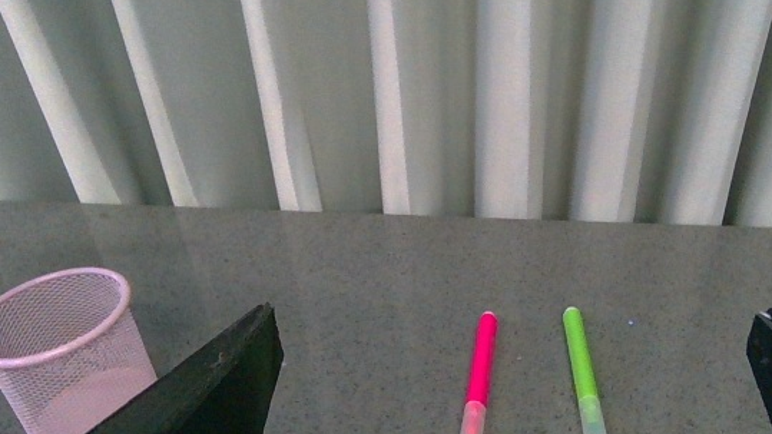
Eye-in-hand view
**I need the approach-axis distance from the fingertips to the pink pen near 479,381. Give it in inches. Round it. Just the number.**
9

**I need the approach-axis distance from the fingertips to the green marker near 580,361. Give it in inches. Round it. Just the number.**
10

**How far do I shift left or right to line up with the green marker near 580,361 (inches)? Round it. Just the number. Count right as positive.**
3

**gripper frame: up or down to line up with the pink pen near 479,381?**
down

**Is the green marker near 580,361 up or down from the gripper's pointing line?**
down

